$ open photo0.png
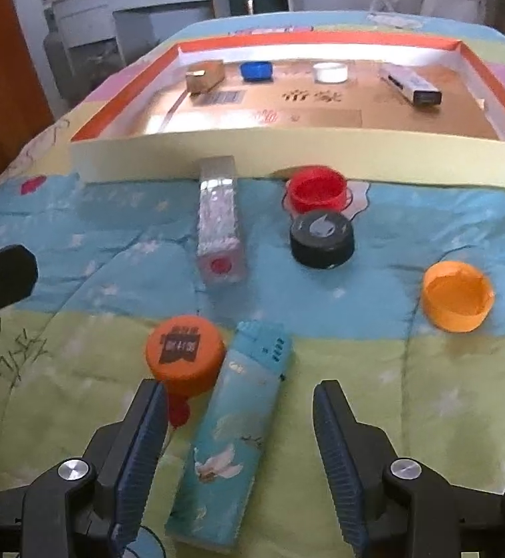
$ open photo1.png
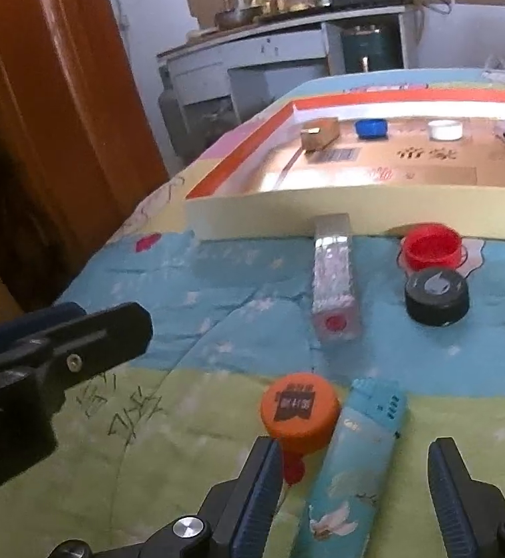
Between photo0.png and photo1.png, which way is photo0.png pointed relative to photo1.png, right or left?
Right
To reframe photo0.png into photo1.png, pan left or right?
Left
